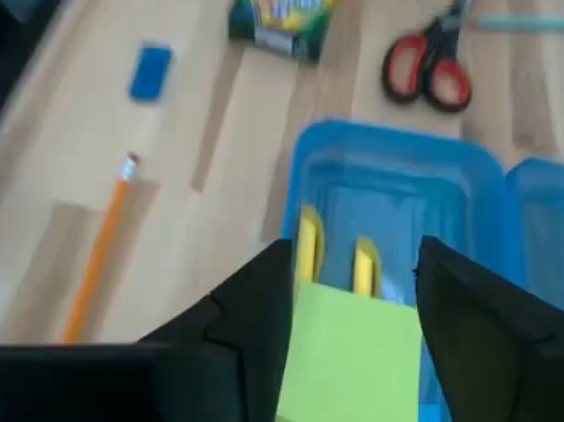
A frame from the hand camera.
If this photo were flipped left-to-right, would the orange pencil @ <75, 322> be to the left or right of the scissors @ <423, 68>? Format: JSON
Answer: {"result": "right"}
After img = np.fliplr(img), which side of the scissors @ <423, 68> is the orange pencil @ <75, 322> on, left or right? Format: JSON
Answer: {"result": "right"}
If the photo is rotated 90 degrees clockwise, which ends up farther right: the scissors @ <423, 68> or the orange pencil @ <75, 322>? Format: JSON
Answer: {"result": "the scissors"}
